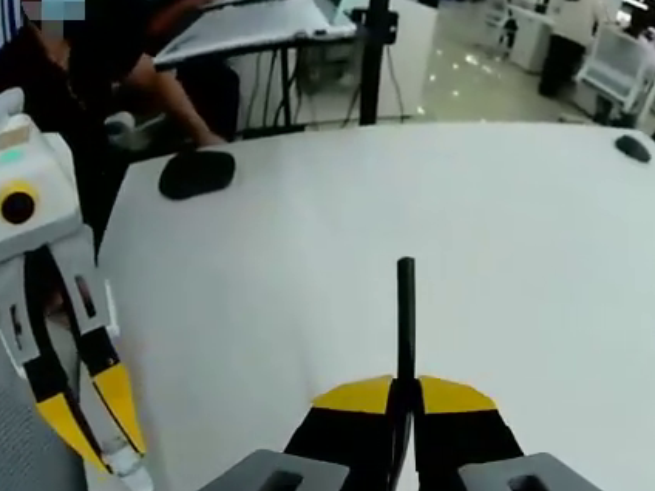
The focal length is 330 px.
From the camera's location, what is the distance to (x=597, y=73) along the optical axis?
1543 millimetres

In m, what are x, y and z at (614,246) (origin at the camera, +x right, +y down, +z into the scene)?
(0.358, 0.010, 0.298)

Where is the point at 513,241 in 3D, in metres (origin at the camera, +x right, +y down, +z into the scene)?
(0.198, -0.001, 0.310)

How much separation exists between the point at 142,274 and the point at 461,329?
11.77 inches

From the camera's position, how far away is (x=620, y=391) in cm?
18.6

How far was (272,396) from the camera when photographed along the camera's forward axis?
0.22m

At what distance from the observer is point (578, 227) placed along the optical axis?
0.32 m

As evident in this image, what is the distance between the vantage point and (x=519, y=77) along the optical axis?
2.83 metres

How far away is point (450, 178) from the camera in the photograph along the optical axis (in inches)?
14.96

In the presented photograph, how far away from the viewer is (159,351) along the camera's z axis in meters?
0.24

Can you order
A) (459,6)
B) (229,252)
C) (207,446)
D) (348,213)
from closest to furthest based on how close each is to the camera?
(207,446), (229,252), (348,213), (459,6)

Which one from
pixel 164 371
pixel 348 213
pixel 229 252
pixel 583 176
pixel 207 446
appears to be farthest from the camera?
pixel 583 176

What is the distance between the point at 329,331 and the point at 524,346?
0.17m

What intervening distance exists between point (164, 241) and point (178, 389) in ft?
0.51

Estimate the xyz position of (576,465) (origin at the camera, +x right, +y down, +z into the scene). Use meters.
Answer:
(0.178, 0.182, 0.155)

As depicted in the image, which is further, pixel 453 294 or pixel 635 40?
pixel 635 40

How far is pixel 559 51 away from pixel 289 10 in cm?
313.0

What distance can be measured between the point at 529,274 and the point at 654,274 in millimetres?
216

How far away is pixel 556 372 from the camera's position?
0.696 feet

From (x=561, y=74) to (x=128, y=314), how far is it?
11.681 feet

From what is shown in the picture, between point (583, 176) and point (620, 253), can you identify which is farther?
point (583, 176)

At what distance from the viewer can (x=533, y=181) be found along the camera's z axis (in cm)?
38.0

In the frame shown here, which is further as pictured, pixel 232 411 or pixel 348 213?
pixel 348 213
